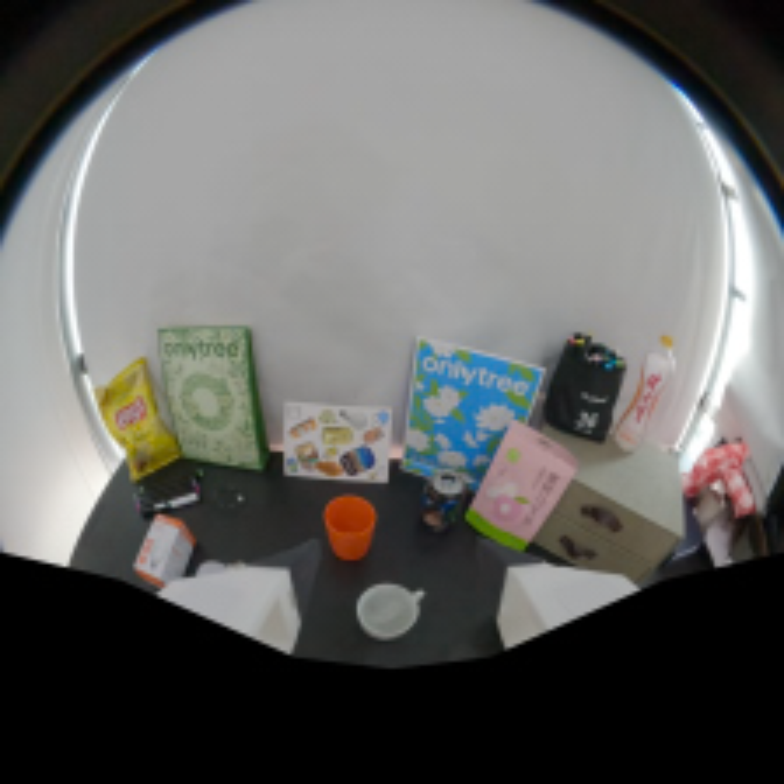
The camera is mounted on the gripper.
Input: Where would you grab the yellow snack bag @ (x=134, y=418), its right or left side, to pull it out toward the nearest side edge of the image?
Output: left
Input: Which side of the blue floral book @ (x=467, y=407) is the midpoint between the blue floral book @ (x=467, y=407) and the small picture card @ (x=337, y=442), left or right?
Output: left
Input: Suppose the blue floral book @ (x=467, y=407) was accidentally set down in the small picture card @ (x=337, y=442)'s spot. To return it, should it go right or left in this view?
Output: right
